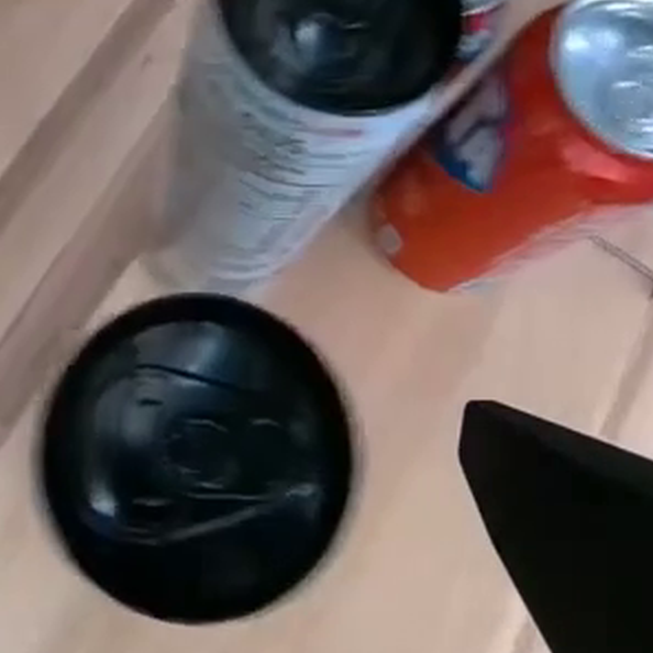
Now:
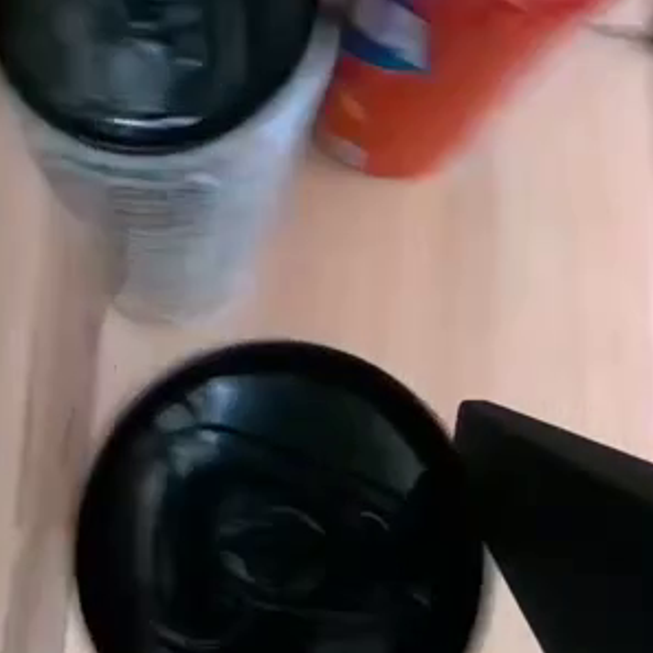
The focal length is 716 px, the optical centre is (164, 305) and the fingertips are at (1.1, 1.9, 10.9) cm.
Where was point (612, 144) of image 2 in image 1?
[595, 345]
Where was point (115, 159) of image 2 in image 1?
[257, 86]
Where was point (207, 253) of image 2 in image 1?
[263, 221]
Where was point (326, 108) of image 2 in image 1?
[389, 188]
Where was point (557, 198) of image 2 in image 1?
[531, 363]
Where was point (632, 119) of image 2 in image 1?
[619, 335]
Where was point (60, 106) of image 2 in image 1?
[239, 33]
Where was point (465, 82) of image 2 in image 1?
[509, 217]
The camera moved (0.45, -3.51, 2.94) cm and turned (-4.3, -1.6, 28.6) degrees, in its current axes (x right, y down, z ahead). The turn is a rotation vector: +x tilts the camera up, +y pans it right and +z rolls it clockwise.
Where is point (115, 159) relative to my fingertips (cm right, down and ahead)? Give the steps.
Match in image 1: (257, 86)
Lens distortion: small
Corrected for the turn = (257, 86) rotated by (4.3, 1.6, -28.6) degrees = (146, 4)
Disparity in y = 4 − 159 = -155 px
Pixels from centre = 4 − 305 = -301 px
Depth = (focal length × move down − pixels from centre × move ahead) ÷ disparity = (716 × (-3.51) − (-301) × 2.94) ÷ (-155) = (-2513.16 − (-884.94)) ÷ (-155) = -1628.22 ÷ (-155) = 10.5 cm
Right of the camera = (x − centre x) × depth ÷ focal length = (115 − 164) × 10.5 ÷ 716 = -0.7 cm
Down from the camera = (y − centre y) × depth ÷ focal length = (159 − 305) × 10.5 ÷ 716 = -2.1 cm
From the fingertips = (right, down, depth) − fingertips = (-0.7, -2.1, 10.5) − (1.1, 1.9, 10.9) = (-1.8, -4.0, -0.4) cm
Would closing now pinch that exact spot? no
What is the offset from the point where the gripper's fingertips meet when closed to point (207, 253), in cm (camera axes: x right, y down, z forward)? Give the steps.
Match in image 1: (263, 221)
Lens distortion: small
Corrected for the turn = (263, 221) rotated by (4.3, 1.6, -28.6) degrees = (218, 125)
Disparity in y = 125 − 253 = -128 px
Pixels from centre = 125 − 305 = -180 px
Depth = (focal length × move down − pixels from centre × move ahead) ÷ disparity = (716 × (-3.51) − (-180) × 2.94) ÷ (-128) = (-2513.16 − (-529.2)) ÷ (-128) = -1983.96 ÷ (-128) = 15.5 cm
Right of the camera = (x − centre x) × depth ÷ focal length = (207 − 164) × 15.5 ÷ 716 = 0.9 cm
Down from the camera = (y − centre y) × depth ÷ focal length = (253 − 305) × 15.5 ÷ 716 = -1.1 cm
From the fingertips = (right, down, depth) − fingertips = (0.9, -1.1, 15.5) − (1.1, 1.9, 10.9) = (-0.2, -3.0, 4.6) cm
Would closing now pinch that exact spot? no
